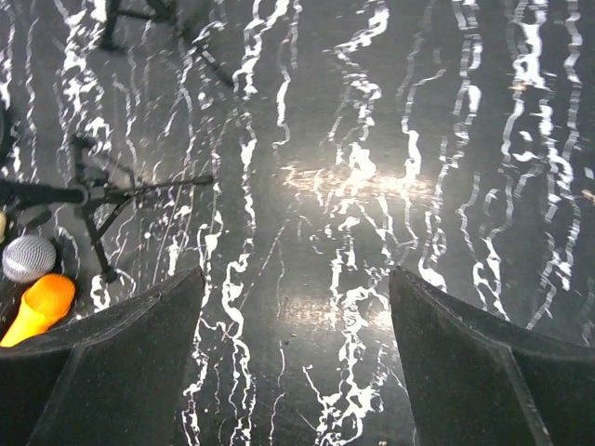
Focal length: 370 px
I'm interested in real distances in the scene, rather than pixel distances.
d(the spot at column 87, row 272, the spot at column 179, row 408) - 7.9 inches.
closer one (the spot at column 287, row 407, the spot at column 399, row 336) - The spot at column 399, row 336.
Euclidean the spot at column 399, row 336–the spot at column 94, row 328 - 3.9 inches.
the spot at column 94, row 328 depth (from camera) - 3.3 inches.
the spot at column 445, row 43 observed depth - 14.6 inches.
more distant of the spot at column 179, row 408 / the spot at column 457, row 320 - The spot at column 179, row 408.
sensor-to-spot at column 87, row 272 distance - 17.5 inches.
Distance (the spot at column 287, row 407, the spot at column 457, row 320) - 14.8 inches.
